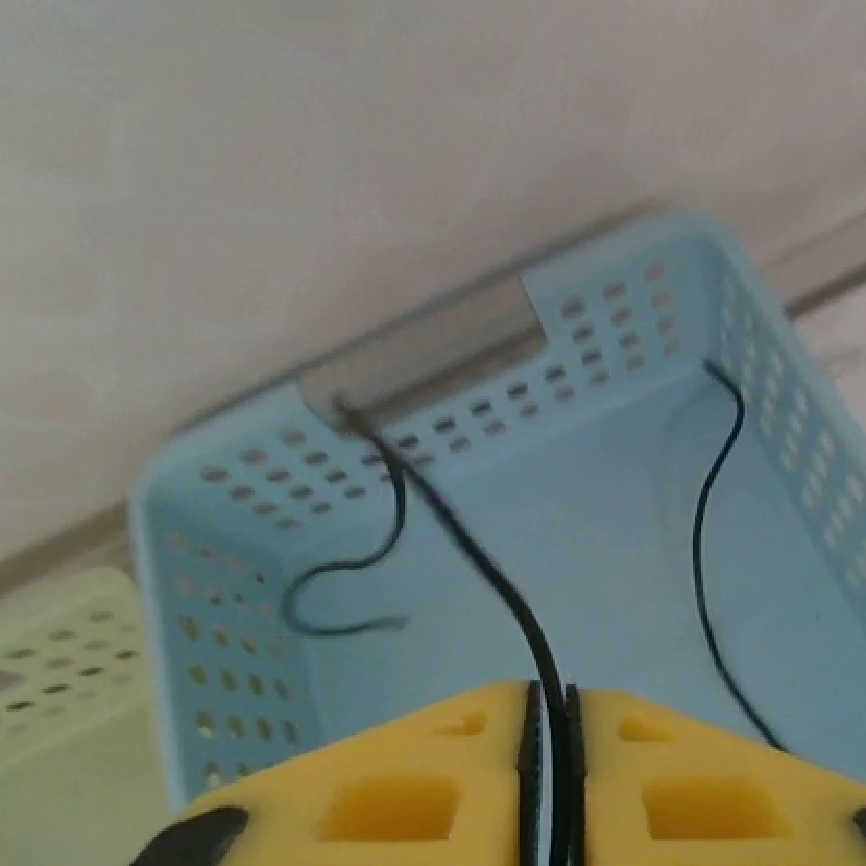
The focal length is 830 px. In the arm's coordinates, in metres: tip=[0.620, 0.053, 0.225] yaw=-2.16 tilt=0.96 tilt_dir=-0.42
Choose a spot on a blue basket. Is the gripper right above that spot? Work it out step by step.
Blue basket: at (831, 466)
Going straight down, the gripper lands at: (702, 796)
Error right in the picture ≈ 0.049 m
Error up in the picture ≈ 0.085 m
Picture right, in the arm's axes = (cos(yaw), sin(yaw)) = (cos(-2.16), sin(-2.16)) = (-0.556, -0.831)
Picture up, in the arm's axes = (-sin(yaw), cos(yaw)) = (0.831, -0.556)
Move = error right × picture right + error up × picture up = 0.049 × (-0.556, -0.831) + 0.085 × (0.831, -0.556) = (0.043, -0.088) m
New position = tip + move = (0.620, 0.053) + (0.043, -0.088) = (0.663, -0.035) m
Length of the move = √(0.043² + (-0.088)²) = 0.098 m
Lined up (within 0.02 m)? 0.098 ≥ 0.02, so no
